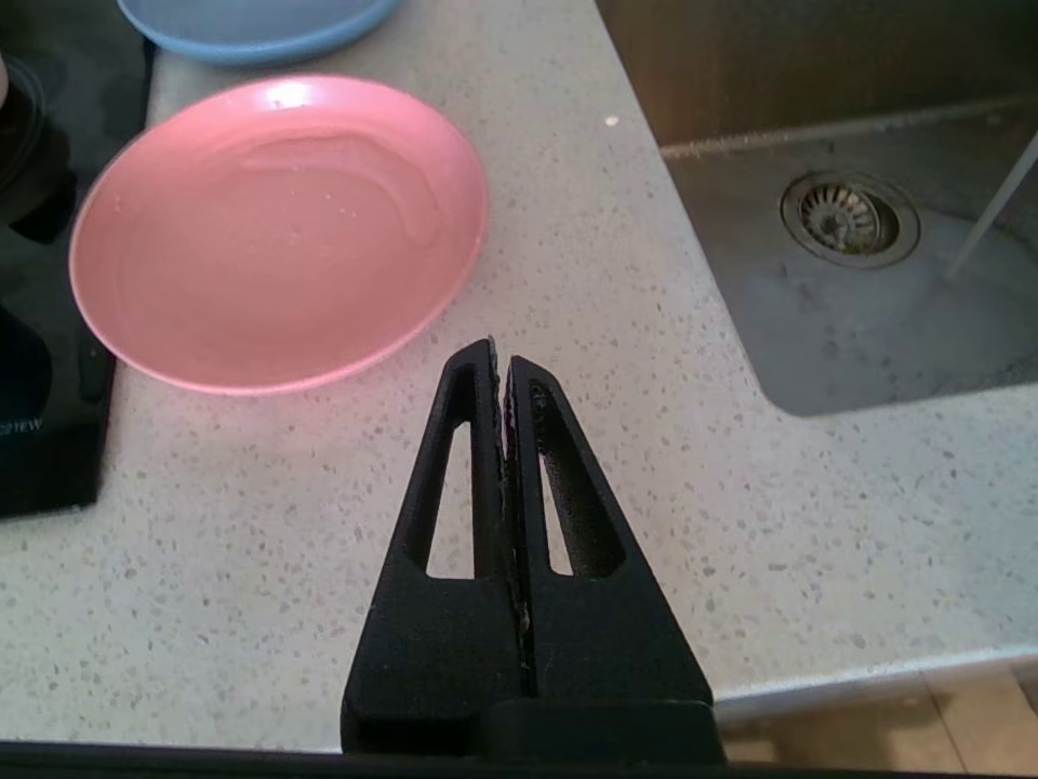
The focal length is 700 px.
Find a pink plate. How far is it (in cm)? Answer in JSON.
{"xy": [277, 236], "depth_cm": 37.0}
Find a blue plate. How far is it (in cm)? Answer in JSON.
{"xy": [238, 34], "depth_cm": 45.3}
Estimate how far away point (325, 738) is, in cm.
24.7
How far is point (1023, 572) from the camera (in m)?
0.252
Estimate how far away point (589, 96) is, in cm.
39.3
